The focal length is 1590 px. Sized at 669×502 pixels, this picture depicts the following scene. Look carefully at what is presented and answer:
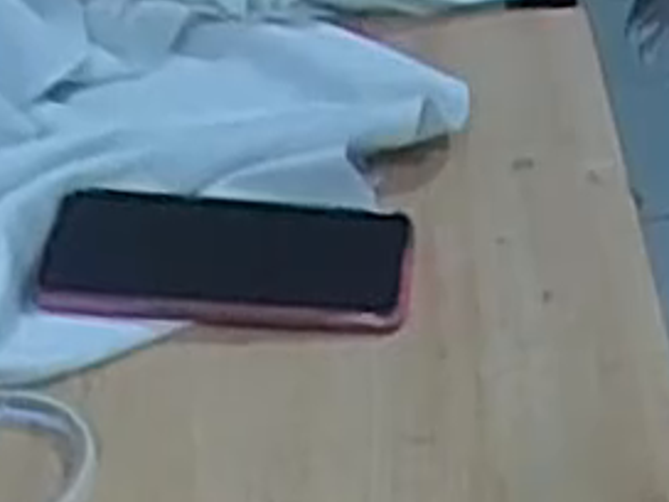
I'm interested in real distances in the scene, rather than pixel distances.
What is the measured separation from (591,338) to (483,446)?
0.084m

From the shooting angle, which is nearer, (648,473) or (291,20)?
(648,473)

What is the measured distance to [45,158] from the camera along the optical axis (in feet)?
2.538

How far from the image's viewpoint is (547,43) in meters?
0.916

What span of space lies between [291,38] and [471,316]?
0.849ft

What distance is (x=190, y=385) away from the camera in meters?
0.707

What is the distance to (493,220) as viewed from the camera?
77.7 centimetres

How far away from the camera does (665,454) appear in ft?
2.061

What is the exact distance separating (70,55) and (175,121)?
14.5cm

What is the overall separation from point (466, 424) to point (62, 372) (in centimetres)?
17.9

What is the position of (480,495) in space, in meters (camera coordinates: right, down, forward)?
(0.057, 0.097, 0.627)

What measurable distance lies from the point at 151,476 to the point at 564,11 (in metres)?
0.416

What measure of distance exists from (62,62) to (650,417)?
16.13 inches

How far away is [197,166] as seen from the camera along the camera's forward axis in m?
0.781

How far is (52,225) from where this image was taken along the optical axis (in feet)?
2.522

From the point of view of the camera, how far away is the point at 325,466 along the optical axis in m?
0.656

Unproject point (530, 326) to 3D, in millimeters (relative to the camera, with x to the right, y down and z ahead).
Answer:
(88, 34, 722)

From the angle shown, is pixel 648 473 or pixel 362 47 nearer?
pixel 648 473

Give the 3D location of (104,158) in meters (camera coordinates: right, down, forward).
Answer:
(-0.104, -0.042, 0.775)

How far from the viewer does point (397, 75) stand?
2.842 feet
